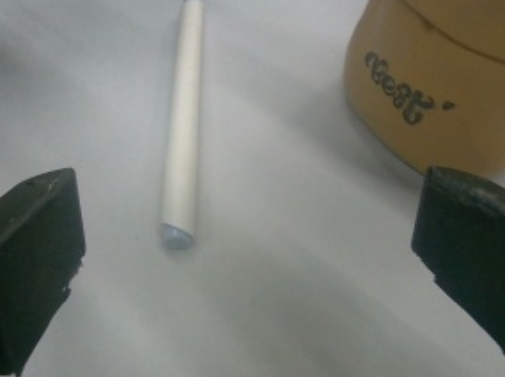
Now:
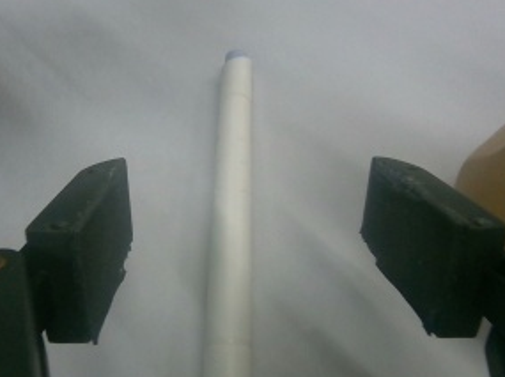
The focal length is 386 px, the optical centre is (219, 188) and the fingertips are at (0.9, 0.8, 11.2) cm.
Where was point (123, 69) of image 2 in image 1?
[103, 24]
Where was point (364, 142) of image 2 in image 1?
[304, 65]
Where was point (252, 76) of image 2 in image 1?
[203, 15]
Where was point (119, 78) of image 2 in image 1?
[100, 31]
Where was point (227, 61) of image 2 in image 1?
[184, 4]
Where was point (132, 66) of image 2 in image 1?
[110, 20]
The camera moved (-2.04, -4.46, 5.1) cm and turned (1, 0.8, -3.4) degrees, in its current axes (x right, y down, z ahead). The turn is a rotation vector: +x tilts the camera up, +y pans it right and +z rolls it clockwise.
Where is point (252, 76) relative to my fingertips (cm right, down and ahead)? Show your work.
In image 1: (203, 15)
Lens distortion: small
Without the rotation = (203, 15) rotated by (-1, -0.8, 3.4) degrees = (208, 22)
Disparity in y = 22 − 76 = -54 px
Pixels from centre = 22 − 188 = -166 px
Depth = (focal length × move down − pixels from centre × move ahead) / disparity = (386 × (-4.46) − (-166) × 5.1) / (-54) = (-1721.56 − (-846.6)) / (-54) = -874.96 / (-54) = 16.2 cm
Right of the camera = (x − centre x) × depth / focal length = (252 − 219) × 16.2 / 386 = 1.4 cm
Down from the camera = (y − centre y) × depth / focal length = (76 − 188) × 16.2 / 386 = -4.7 cm
From the fingertips = (right, down, depth) − fingertips = (1.4, -4.7, 16.2) − (0.9, 0.8, 11.2) = (0.5, -5.5, 5.0) cm
Between the fingers? no
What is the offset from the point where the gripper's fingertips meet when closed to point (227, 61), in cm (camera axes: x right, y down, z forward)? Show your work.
In image 1: (184, 4)
Lens distortion: small
Without the rotation = (184, 4) rotated by (-1, -0.8, 3.4) degrees = (190, 10)
Disparity in y = 10 − 61 = -51 px
Pixels from centre = 10 − 188 = -178 px
Depth = (focal length × move down − pixels from centre × move ahead) / disparity = (386 × (-4.46) − (-178) × 5.1) / (-51) = (-1721.56 − (-907.8)) / (-51) = -813.76 / (-51) = 16.0 cm
Right of the camera = (x − centre x) × depth / focal length = (227 − 219) × 16.0 / 386 = 0.3 cm
Down from the camera = (y − centre y) × depth / focal length = (61 − 188) × 16.0 / 386 = -5.3 cm
From the fingertips = (right, down, depth) − fingertips = (0.3, -5.3, 16.0) − (0.9, 0.8, 11.2) = (-0.6, -6.1, 4.8) cm
Between the fingers? no
